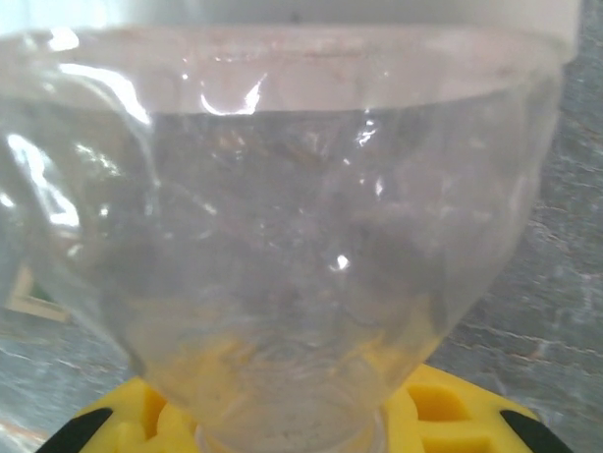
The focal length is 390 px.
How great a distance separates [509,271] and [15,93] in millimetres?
294

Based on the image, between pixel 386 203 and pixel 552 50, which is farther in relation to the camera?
pixel 552 50

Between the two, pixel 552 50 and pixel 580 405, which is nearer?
pixel 580 405

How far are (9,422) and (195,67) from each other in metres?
0.204

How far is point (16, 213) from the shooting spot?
0.670 ft

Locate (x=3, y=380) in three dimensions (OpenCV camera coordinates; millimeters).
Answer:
(-138, 71, 178)

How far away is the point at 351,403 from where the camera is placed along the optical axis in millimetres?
67

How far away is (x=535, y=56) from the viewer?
245mm

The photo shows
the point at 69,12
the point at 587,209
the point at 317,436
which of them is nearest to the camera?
the point at 317,436

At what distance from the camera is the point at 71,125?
0.712ft

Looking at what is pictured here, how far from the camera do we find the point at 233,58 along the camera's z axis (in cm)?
23.1

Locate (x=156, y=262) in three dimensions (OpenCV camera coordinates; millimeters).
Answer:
(-73, 18, 195)

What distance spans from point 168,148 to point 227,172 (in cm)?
3.6

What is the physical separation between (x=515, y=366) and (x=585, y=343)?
3.9 cm

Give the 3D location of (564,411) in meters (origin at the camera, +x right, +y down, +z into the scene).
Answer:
(0.125, 0.088, 0.181)

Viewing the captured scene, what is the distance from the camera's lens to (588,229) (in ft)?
0.680

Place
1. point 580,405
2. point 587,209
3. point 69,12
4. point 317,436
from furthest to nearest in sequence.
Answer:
point 69,12
point 587,209
point 580,405
point 317,436

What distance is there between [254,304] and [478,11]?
0.777ft

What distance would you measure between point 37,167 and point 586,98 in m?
0.325

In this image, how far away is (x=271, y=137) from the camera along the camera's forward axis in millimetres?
220

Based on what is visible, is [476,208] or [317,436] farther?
[476,208]

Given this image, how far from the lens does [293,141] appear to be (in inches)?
8.64

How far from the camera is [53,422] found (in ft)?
0.569
